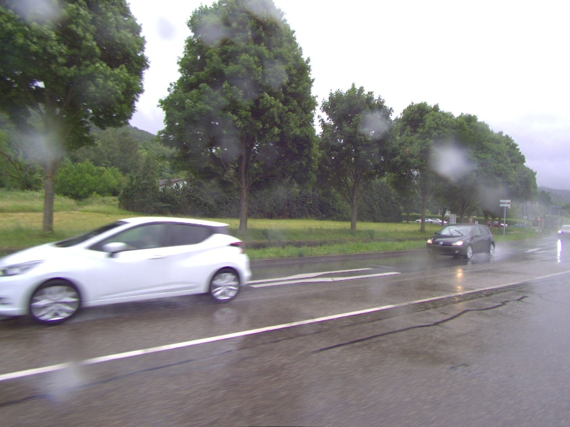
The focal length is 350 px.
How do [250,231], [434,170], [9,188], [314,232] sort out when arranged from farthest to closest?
[9,188]
[434,170]
[314,232]
[250,231]

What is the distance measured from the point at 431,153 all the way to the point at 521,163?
78.8 feet

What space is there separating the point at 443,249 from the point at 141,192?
3825 centimetres

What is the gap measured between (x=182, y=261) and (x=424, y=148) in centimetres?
2711

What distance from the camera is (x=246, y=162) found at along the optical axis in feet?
65.5

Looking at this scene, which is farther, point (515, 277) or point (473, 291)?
point (515, 277)

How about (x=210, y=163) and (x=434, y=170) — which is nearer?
(x=210, y=163)

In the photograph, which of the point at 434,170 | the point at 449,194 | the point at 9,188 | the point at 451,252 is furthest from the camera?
the point at 9,188

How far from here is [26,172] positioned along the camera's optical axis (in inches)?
1855

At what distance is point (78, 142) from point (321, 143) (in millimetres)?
13834

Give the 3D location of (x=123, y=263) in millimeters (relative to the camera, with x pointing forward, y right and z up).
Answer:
(5190, -2415, -720)

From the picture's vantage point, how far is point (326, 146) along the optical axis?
75.4 feet

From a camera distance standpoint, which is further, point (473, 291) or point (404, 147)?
point (404, 147)

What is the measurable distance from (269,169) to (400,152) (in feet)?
30.0

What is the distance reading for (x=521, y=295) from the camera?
769 cm

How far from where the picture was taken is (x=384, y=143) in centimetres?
2226

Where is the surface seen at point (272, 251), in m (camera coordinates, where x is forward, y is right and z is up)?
(6.78, -0.25, -0.71)

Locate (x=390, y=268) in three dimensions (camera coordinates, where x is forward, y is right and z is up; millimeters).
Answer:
(10587, 3172, -1594)

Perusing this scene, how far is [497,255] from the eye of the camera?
55.3 feet

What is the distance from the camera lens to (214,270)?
599 cm

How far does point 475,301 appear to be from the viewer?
22.5 ft

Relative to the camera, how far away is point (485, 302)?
698 cm

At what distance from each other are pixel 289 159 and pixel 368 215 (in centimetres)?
6097
